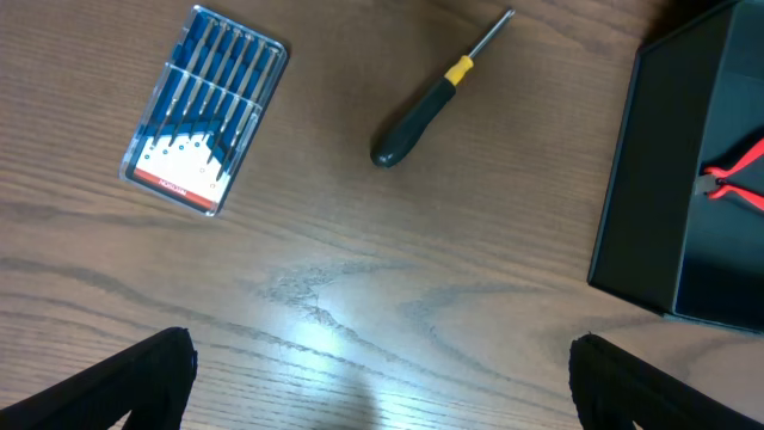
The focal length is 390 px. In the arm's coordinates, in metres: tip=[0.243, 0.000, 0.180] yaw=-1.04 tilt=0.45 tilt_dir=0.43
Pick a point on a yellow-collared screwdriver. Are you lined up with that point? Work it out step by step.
Yellow-collared screwdriver: pixel (396, 142)
Going straight down, the gripper lands at: (370, 259)
Gap right in the image ≈ 0.017 m
Gap up in the image ≈ 0.082 m
Image right, in the arm's axes = (cos(yaw), sin(yaw)) = (cos(-1.04), sin(-1.04)) = (0.506, -0.862)
Image up, in the arm's axes = (-sin(yaw), cos(yaw)) = (0.862, 0.506)
Move = gap right × image right + gap up × image up = 0.017 × (0.506, -0.862) + 0.082 × (0.862, 0.506) = (0.079, 0.027) m
Target = tip + move = (0.243, 0.000) + (0.079, 0.027) = (0.322, 0.027) m
Length of the move = √(0.079² + 0.027²) = 0.083 m
Lined up (within 0.02 m)? 0.083 ≥ 0.02, so no
